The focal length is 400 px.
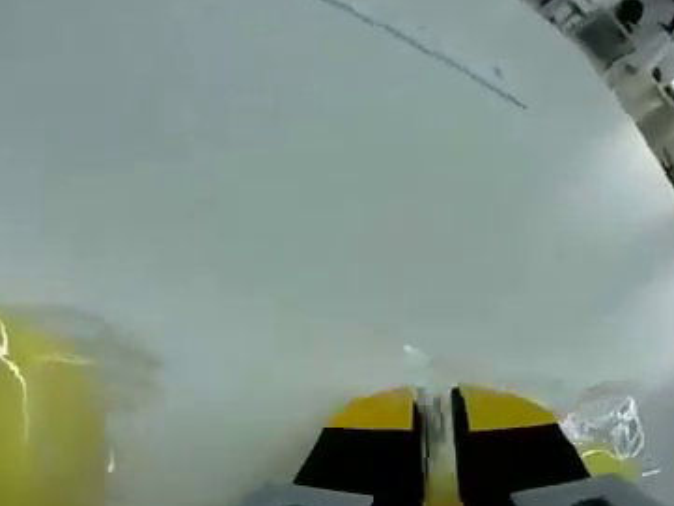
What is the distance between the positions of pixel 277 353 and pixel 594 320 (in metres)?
0.194

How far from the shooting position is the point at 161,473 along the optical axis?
0.307ft

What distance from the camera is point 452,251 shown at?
0.186 metres

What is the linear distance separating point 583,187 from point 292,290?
289 mm

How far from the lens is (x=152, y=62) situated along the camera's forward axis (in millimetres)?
162

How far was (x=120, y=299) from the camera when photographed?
0.113m

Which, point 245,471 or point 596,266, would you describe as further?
point 596,266

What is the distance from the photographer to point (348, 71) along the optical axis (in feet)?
0.742

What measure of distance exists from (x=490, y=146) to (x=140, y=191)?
0.224m

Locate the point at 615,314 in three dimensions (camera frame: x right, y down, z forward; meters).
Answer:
(0.185, 0.048, 0.219)

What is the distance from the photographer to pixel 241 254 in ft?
0.462

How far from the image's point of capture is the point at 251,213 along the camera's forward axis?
0.494 feet

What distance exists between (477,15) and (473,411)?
51.8 cm

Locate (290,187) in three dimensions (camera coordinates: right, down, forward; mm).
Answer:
(-20, -27, 164)

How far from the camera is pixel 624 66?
7.735 feet

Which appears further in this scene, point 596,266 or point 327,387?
point 596,266

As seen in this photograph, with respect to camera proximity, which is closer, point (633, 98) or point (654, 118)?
point (633, 98)
